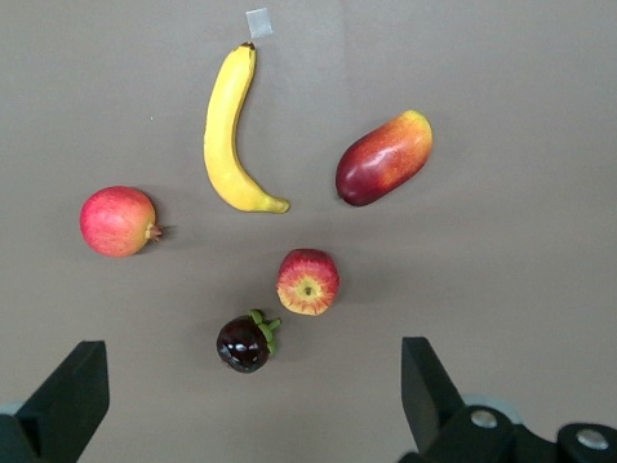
In this picture, the pomegranate @ [119, 221] is positioned, with respect to the small pale square @ [258, 23], to the left.
To avoid the red-and-yellow mango @ [385, 159], the gripper should sidestep left.
The red-and-yellow mango @ [385, 159] is the target; the vertical direction the small pale square @ [258, 23] needs to travel in the image is down.
The dark purple mangosteen @ [247, 342] lies, in relation to the red-and-yellow mango @ [385, 159], on the left side of it in the image.
In this shot, the vertical image direction of the red-and-yellow mango @ [385, 159] with respect to the dark purple mangosteen @ [247, 342] is up.
In image terms, the vertical direction the pomegranate @ [119, 221] must move to reach the dark purple mangosteen @ [247, 342] is down.
